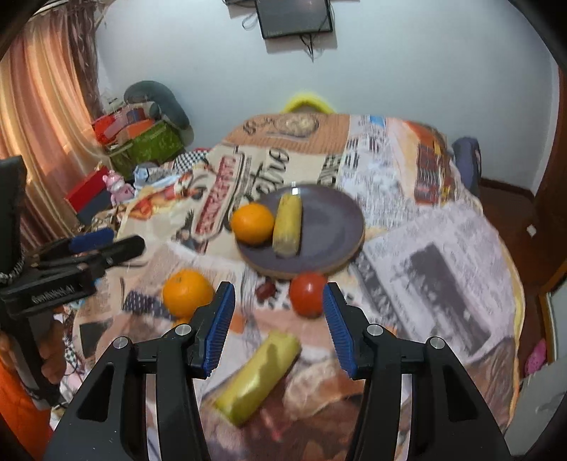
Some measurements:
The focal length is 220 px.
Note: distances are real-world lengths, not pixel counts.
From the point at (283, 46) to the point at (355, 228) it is 1.254 m.
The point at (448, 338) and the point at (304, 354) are 0.174 m apart.
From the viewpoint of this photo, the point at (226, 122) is 1.389 m away.
